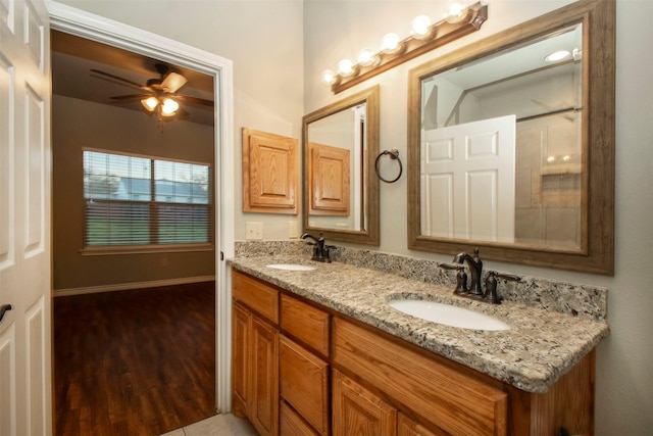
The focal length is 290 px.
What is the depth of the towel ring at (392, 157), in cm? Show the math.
Opposite edges: (388, 149), (389, 183)
Real size ≈ 16.6 cm
Apparent size = √((389 − 388)² + (183 − 149)²) = 34 px
Depth = focal length × real size / apparent size = 290 × 16.6 / 34 = 141.6 cm
